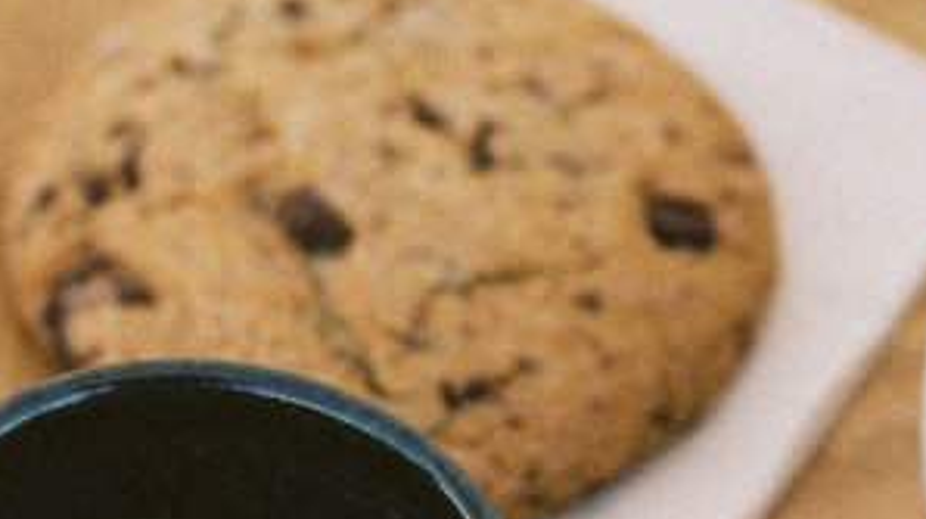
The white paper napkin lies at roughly 0.693 metres from the camera.
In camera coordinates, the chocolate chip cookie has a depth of 0.648 metres.
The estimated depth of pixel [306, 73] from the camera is 0.662 metres.
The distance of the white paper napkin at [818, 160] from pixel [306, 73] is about 0.079 metres.
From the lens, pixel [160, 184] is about 0.647 metres away.
